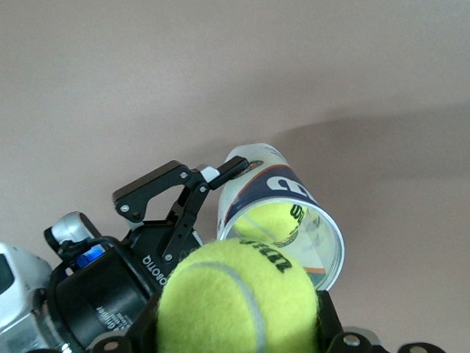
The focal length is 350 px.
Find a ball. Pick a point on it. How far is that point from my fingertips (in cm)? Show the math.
Where the fingertips would meet: pixel (240, 305), depth ≈ 16.4 cm
Ball: pixel (238, 311), depth ≈ 11.8 cm
Forward = object depth − fingertip depth = 11.8 − 16.4 = -4.6 cm
Right of the fingertips ≈ 0.2 cm
Down from the fingertips ≈ -1.5 cm
Total distance = √(forward² + right² + down²) = √((-4.6)² + 0.2² + (-1.5)²) = 4.8 cm
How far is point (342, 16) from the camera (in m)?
0.35
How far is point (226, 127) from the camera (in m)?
0.44
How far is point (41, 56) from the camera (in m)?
0.47
